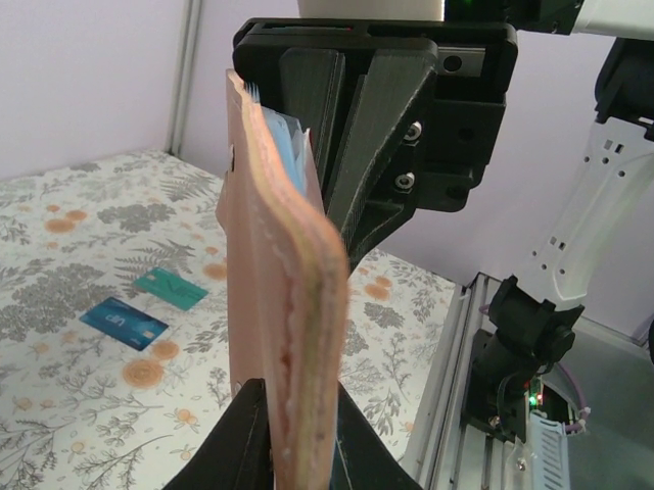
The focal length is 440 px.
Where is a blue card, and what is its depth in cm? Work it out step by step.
Pixel: (114, 319)
Edge pixels: (93, 307), (155, 338)
Size in pixels = √((155 - 93)² + (338 - 307)²) = 69 px
True size ≈ 8.3 cm
Distance = focal length × true size / size in pixels = 440 × 8.3 / 69 = 52.9 cm
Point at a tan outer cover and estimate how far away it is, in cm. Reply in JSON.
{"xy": [301, 273], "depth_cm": 5.9}
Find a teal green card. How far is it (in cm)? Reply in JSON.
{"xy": [159, 283], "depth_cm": 58.0}
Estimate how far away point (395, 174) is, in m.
0.16
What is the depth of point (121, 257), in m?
0.61
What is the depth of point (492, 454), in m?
0.47
